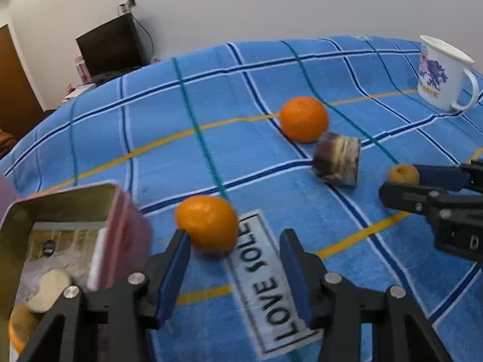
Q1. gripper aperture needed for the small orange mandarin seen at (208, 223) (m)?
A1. 0.037 metres.

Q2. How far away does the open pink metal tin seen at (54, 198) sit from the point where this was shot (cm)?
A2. 13.8 centimetres.

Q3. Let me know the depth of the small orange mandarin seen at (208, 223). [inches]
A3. 5.0 inches.

